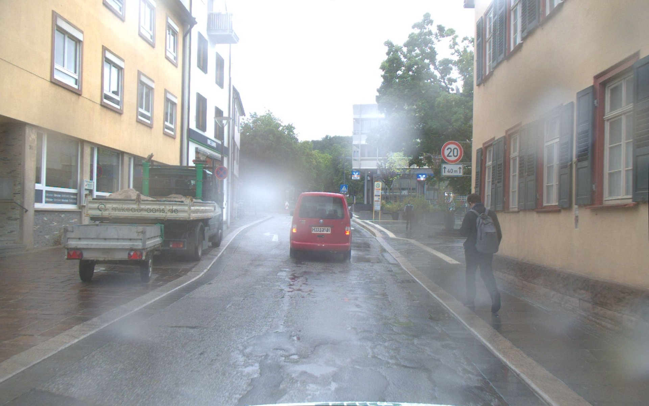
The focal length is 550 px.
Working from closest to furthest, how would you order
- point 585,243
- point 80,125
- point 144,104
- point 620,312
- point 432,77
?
1. point 620,312
2. point 585,243
3. point 80,125
4. point 432,77
5. point 144,104

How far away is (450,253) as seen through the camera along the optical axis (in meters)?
26.8

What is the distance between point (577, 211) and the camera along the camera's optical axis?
312 inches

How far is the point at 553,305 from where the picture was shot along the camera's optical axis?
833 cm

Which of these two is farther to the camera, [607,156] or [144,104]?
[144,104]

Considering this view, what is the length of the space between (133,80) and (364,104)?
190 feet

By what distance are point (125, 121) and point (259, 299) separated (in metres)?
14.1

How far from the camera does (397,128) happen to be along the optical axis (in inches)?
823

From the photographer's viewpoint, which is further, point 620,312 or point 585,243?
point 585,243

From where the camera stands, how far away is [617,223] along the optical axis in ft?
22.1

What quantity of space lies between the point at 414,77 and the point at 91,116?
36.6 feet

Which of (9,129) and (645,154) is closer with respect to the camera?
(645,154)

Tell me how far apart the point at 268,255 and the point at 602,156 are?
9.96 meters

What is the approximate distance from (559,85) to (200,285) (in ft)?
22.7

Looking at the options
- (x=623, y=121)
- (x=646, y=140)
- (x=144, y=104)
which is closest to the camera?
(x=646, y=140)

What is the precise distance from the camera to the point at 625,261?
6544 millimetres

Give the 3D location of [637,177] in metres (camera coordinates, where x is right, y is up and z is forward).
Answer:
(3.56, 0.24, 6.31)

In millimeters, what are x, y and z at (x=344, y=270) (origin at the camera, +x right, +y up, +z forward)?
(400, -1777, 14303)

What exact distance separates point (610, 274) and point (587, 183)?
1.25 metres

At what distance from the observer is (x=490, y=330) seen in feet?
25.7

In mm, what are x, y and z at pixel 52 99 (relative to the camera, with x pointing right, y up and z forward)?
(-7834, 2705, 15443)

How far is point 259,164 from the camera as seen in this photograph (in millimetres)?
61061

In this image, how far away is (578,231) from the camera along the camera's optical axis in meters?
7.85
